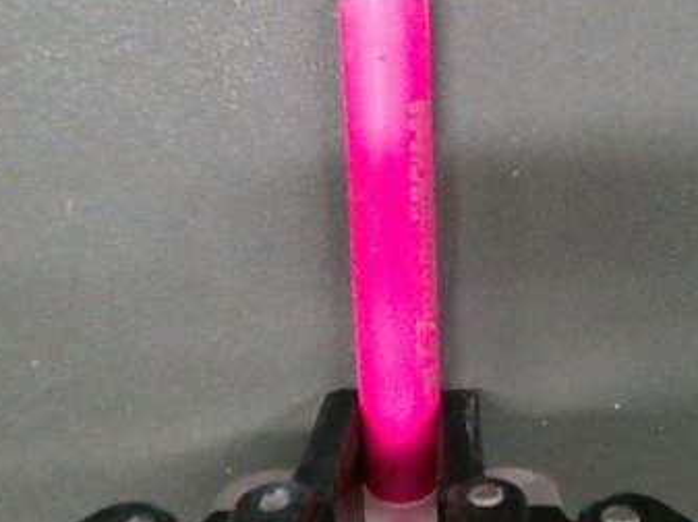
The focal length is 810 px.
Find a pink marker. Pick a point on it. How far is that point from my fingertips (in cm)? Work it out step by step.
Where the fingertips would meet: pixel (405, 474), depth ≈ 16.4 cm
Pink marker: pixel (382, 1), depth ≈ 12.9 cm
Ahead = object depth - fingertip depth = 12.9 - 16.4 = -3.5 cm
Right of the fingertips ≈ -0.2 cm
Down from the fingertips ≈ -9.0 cm
Total distance = sqrt(ahead^2 + right^2 + down^2) = sqrt((-3.5)^2 + (-0.2)^2 + (-9.0)^2) = 9.7 cm
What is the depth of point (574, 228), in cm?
15.2
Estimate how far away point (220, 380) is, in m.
0.154
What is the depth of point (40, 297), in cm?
15.1
